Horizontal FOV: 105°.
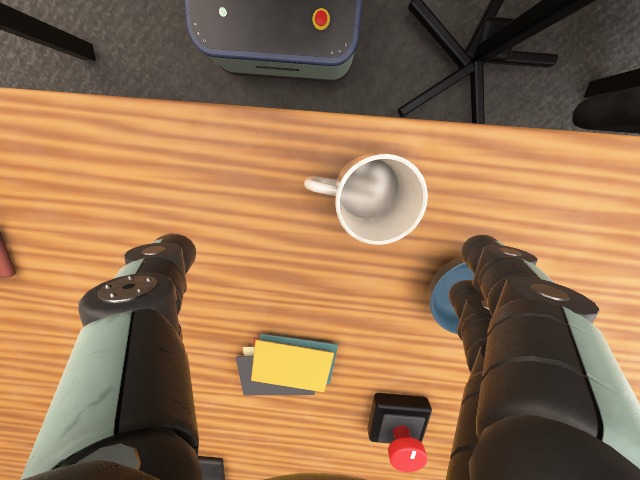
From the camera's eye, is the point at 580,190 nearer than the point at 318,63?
Yes

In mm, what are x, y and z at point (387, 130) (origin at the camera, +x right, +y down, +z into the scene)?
(83, -135, 304)

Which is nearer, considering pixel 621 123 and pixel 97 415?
pixel 97 415

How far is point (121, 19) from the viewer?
90.1cm

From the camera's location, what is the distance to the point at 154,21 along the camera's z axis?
900mm

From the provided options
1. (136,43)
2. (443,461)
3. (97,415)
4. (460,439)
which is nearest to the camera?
(97,415)

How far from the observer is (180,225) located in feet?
1.17

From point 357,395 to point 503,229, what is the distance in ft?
1.23

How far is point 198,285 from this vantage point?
388mm

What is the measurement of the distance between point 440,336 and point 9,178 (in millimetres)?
675

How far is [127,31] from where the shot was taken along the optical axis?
0.91 m

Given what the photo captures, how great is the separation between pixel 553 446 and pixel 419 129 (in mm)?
326

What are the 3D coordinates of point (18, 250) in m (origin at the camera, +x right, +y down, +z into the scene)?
(-0.461, 0.016, 0.377)

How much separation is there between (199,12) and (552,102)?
125.8cm

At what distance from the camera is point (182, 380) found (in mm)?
63

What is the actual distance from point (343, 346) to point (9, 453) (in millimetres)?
806

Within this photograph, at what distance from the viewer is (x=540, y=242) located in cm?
34.7

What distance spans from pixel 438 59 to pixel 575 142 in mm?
830

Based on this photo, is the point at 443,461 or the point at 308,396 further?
the point at 443,461

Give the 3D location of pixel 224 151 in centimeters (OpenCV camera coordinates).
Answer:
(-12.3, -11.4, 31.8)

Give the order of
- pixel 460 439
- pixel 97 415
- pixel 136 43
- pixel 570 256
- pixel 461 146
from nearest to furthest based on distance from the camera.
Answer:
1. pixel 97 415
2. pixel 460 439
3. pixel 461 146
4. pixel 570 256
5. pixel 136 43

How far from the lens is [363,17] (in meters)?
0.88

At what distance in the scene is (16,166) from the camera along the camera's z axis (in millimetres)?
333
